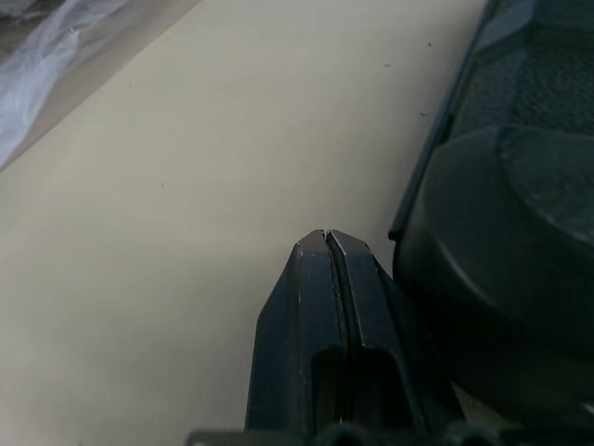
Q1. please estimate depth for point [246, 152]
A1. 14.7 centimeters

Q2. Estimate the camera's range to point [311, 202].
A2. 12.6 centimeters

Q3. depth from camera for point [310, 279]
A3. 6.8 centimeters

Q4. So is point [325, 119] further from the camera than 20 centimeters, would you say?
A4. no

Q5. Where along the depth axis is point [164, 253], counting from the camera?
A5. 12.6 centimeters

Q6. How far is point [246, 152] from point [133, 32]?
A6. 11.2 centimeters

Q7. Let me know the depth of point [133, 32].
A7. 19.5 centimeters

Q8. What distance separates point [73, 111] from the camera?
A8. 18.6 centimeters

